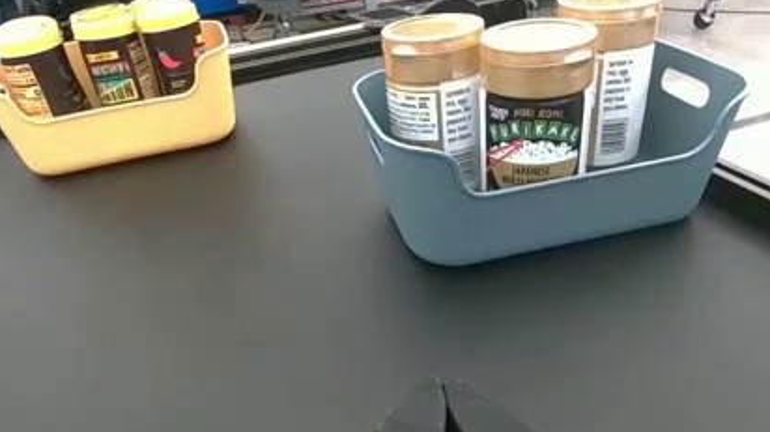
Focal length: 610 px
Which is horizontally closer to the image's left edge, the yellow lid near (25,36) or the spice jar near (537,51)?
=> the yellow lid
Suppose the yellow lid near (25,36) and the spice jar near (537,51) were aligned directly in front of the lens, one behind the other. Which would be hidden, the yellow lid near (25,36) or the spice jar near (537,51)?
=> the yellow lid
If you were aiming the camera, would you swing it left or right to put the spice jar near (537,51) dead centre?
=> right
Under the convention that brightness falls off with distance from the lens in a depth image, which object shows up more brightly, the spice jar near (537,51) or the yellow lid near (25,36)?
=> the spice jar
